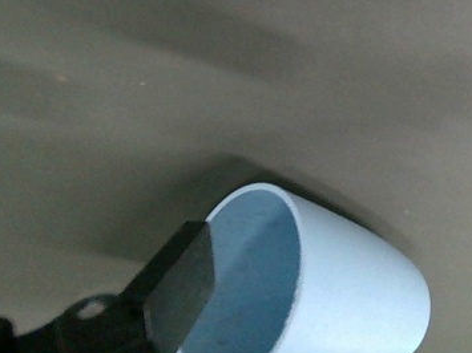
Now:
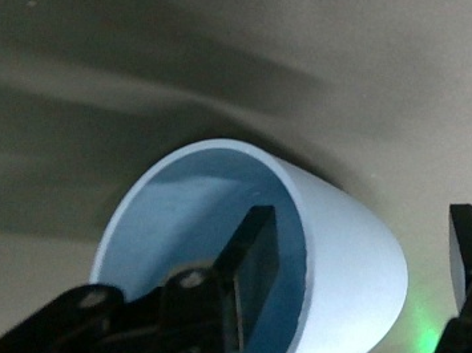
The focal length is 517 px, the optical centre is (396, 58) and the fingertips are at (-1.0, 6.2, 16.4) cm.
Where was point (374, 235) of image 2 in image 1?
[387, 265]
